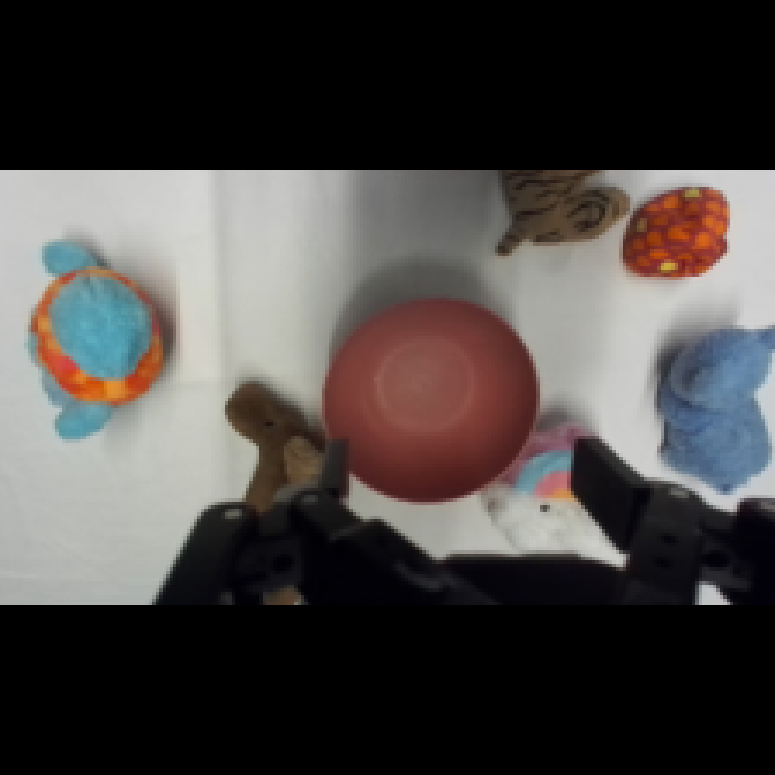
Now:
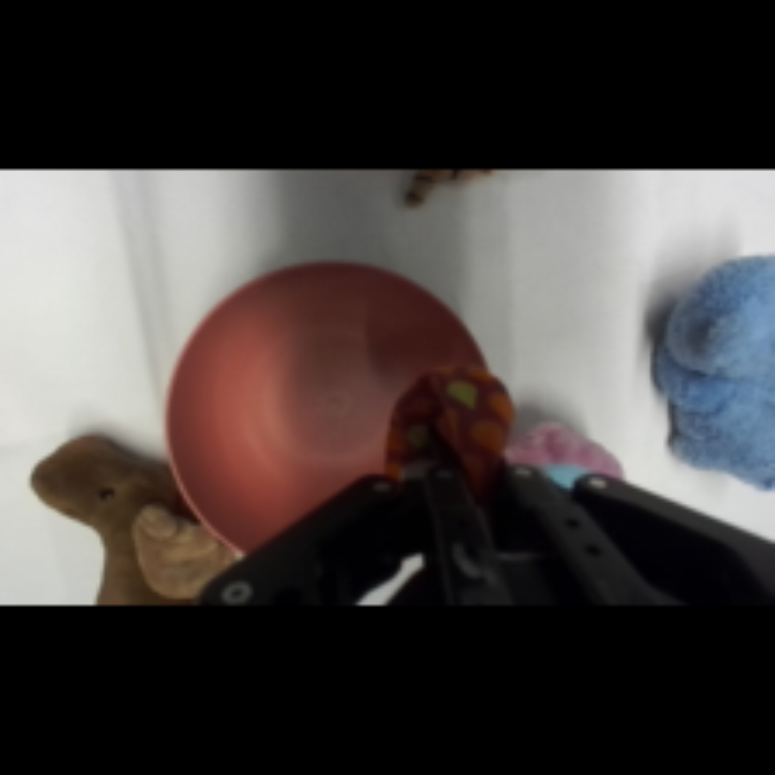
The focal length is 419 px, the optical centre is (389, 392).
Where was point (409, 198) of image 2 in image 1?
[500, 250]
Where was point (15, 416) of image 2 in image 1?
[206, 363]
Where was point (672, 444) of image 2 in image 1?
[663, 451]
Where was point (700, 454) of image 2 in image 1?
[680, 461]
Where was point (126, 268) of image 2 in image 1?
[297, 273]
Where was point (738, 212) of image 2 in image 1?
[743, 289]
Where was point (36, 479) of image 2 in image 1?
[230, 407]
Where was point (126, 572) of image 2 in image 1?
[273, 477]
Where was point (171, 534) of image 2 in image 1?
[310, 456]
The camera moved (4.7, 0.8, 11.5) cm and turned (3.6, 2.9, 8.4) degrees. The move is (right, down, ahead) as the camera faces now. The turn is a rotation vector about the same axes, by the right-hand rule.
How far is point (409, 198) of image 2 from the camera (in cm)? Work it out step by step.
Match in image 1: (500, 250)
Lens distortion: small
Without the rotation = (500, 250) rotated by (-3.6, -2.9, -8.4) degrees = (456, 267)
Shift in y = 267 − 198 = 69 px
Pixels from centre = 267 − 392 = -125 px
Depth = (focal length × move down − pixels from centre × move ahead) / shift = (419 × 0.8 − (-125) × 11.5) / 69 = (335.2 − (-1437.5)) / 69 = 1772.7 / 69 = 25.7 cm
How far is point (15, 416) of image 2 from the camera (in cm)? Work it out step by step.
Match in image 1: (206, 363)
Lens distortion: small
Without the rotation = (206, 363) rotated by (-3.6, -2.9, -8.4) degrees = (180, 418)
Shift in x = 180 − 15 = 165 px
Pixels from centre = 180 − 389 = -209 px
Depth = (focal length × move right − pixels from centre × move ahead) / shift = (419 × 4.7 − (-209) × 11.5) / 165 = (1969.3 − (-2403.5)) / 165 = 4372.8 / 165 = 26.5 cm
